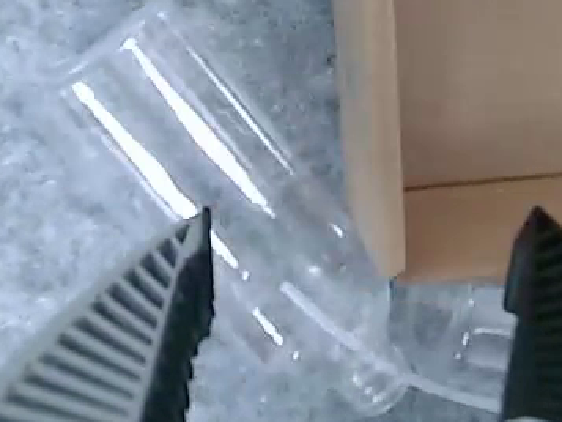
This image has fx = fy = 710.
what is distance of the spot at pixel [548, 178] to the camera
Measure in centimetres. 17.8 centimeters
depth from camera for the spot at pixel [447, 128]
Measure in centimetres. 17.1 centimeters
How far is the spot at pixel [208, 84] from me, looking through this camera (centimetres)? 16.5 centimeters
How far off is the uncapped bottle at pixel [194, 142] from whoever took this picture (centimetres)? 17.1 centimeters
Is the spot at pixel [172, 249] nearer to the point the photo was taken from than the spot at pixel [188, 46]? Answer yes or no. yes
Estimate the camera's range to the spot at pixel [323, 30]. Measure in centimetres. 15.9 centimeters
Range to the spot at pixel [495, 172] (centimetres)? 17.7 centimeters
